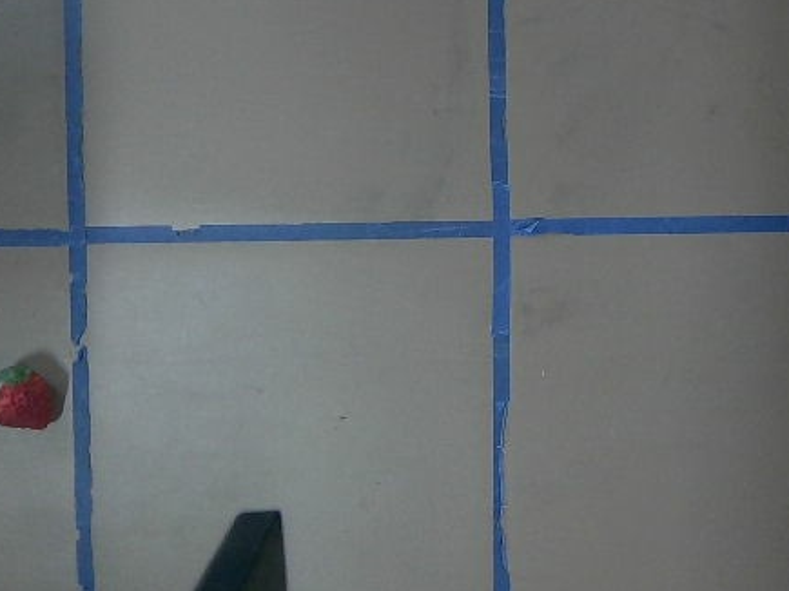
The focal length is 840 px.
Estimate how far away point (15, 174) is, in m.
0.483
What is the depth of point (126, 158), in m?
0.484
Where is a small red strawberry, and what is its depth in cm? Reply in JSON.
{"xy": [22, 401], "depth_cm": 46.5}
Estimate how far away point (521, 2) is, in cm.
48.6
